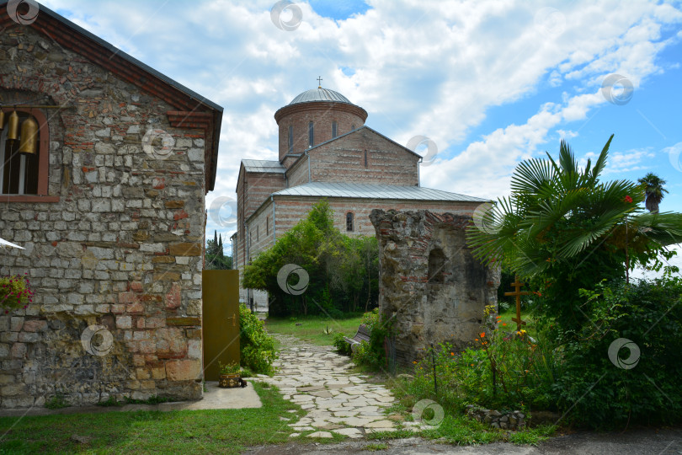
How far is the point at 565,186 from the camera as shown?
6535 millimetres

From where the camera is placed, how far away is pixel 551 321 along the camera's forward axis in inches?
269

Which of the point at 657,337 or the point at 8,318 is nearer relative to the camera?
the point at 657,337

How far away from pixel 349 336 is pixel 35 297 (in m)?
8.39

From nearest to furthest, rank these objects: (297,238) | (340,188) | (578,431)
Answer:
(578,431), (297,238), (340,188)

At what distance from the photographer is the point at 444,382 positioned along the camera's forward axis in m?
6.71

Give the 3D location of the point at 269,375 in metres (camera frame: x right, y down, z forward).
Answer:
(-1.36, 2.83, 9.32)

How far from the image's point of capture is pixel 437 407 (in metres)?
6.21

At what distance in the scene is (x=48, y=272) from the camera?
685 cm

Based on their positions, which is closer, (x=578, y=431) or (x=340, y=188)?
(x=578, y=431)

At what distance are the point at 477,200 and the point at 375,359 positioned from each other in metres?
21.7

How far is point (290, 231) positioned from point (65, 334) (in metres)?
17.3

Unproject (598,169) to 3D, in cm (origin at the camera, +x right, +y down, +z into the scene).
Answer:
(349, -78, 659)

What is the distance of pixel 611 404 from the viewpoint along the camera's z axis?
5.45m

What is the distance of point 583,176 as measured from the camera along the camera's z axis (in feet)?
21.5

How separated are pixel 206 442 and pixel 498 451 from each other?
3.07 metres

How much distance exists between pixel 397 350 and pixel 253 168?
1039 inches

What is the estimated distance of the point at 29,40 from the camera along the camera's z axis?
711 cm

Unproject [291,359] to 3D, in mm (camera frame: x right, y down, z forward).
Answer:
(-1175, 3142, 11594)

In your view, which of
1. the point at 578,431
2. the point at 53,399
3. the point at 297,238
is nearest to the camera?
the point at 578,431

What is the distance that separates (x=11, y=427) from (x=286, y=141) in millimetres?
29754

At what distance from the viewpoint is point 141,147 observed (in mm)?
7273

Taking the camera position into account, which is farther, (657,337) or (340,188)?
(340,188)
